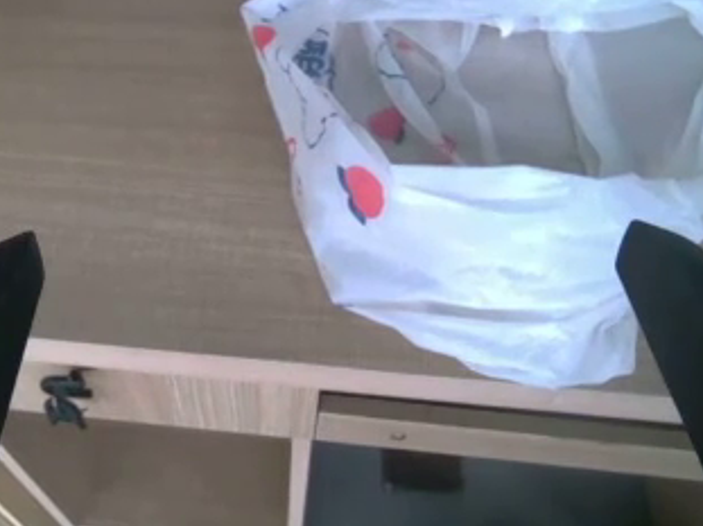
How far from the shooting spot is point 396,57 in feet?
1.636

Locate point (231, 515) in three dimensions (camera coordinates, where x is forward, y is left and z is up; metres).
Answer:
(0.890, 0.147, -0.307)

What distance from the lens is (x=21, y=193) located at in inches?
16.93

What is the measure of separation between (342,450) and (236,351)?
2.389 ft

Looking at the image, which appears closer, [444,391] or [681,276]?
[681,276]

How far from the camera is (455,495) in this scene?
105.2 cm

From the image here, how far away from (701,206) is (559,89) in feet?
0.465

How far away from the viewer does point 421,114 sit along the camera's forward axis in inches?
18.77

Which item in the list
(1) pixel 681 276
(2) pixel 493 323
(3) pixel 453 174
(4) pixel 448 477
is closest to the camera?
(1) pixel 681 276

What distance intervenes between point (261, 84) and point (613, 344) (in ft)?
0.884

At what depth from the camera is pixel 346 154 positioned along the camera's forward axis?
34.6cm

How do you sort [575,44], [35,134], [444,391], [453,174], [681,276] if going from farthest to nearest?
[575,44], [35,134], [444,391], [453,174], [681,276]

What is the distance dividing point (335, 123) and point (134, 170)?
0.156 meters

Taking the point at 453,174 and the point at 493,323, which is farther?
the point at 493,323

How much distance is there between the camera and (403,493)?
104.6 cm

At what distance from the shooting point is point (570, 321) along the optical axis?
1.198ft

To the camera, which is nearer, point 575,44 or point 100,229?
point 100,229

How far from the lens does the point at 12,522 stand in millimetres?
784

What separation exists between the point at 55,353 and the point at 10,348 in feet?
0.982

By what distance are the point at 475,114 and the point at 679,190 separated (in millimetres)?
139

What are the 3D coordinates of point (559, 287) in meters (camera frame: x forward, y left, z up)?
(0.355, -0.091, -0.012)

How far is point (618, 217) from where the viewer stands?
347mm

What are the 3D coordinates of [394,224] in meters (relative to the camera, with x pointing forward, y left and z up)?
(0.341, -0.017, 0.016)
